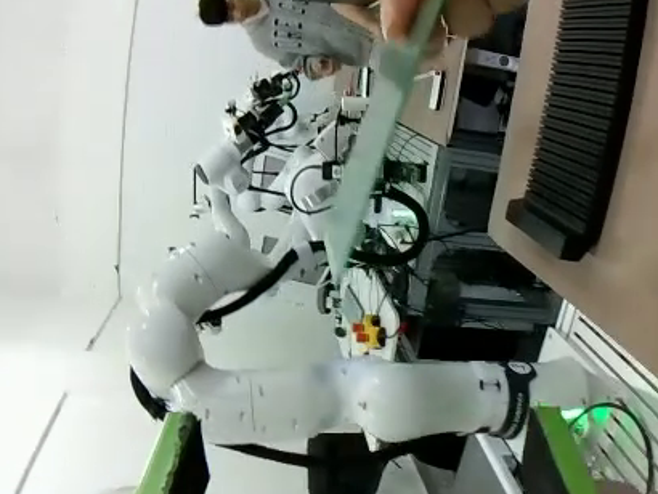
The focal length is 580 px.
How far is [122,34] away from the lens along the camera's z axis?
4521 millimetres

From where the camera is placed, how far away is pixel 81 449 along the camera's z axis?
11.053ft

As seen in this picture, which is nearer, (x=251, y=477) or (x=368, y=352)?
(x=368, y=352)

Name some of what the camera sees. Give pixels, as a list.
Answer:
- PCB (376,149)

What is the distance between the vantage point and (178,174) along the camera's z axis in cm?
509.2

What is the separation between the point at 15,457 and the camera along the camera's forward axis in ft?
10.198

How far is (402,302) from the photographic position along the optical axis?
2.024 metres

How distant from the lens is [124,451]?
3.461 metres

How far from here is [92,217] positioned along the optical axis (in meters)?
5.063

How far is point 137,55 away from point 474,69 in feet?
12.335

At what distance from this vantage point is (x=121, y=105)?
187.01 inches

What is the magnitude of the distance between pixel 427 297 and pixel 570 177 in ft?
4.455

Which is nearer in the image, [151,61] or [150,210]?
[151,61]

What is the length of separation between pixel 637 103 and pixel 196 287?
2.168 feet

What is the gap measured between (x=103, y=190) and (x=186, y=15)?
5.707ft

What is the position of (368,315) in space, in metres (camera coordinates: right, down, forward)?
(0.149, 0.260, 2.188)

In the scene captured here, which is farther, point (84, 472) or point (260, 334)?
point (260, 334)

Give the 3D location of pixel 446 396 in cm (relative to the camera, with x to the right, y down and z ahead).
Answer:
(17.4, 22.2, 82.2)
